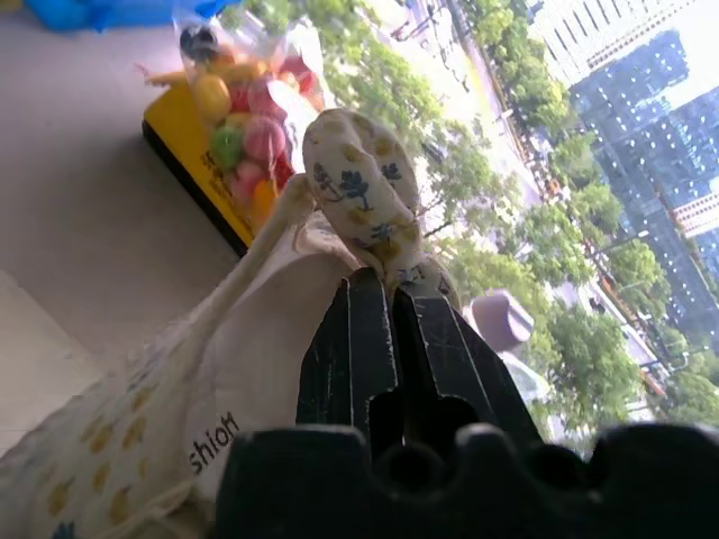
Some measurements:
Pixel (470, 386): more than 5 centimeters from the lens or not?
yep
